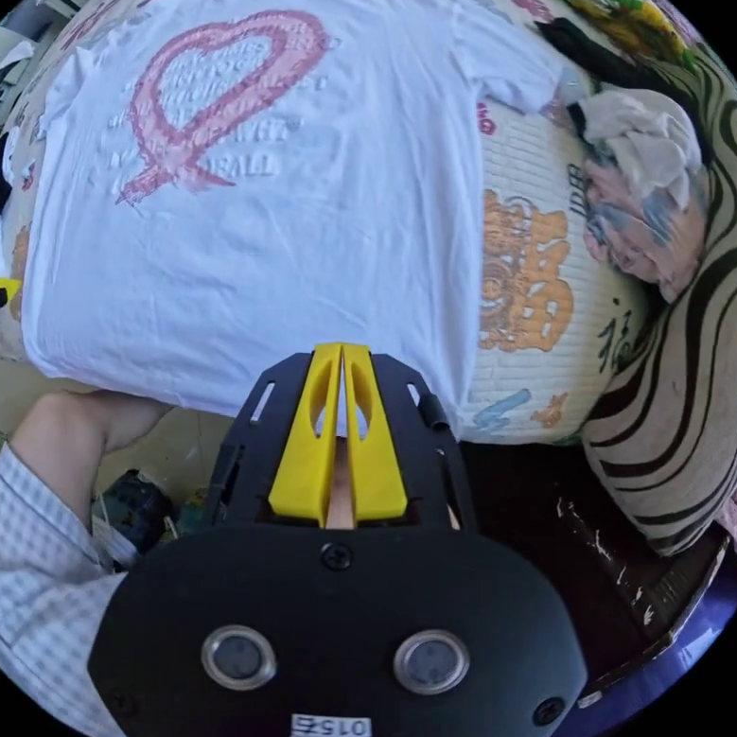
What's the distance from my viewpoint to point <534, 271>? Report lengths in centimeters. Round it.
Estimated at 23 cm.

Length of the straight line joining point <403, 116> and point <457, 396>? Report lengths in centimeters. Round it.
Best guess: 26 cm.

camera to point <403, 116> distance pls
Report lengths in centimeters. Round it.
Its depth is about 17 cm.

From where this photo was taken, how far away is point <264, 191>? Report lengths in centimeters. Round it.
Point <264, 191> sits about 18 cm away.

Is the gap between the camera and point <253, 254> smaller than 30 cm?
Yep.

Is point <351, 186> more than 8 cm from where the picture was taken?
Yep.

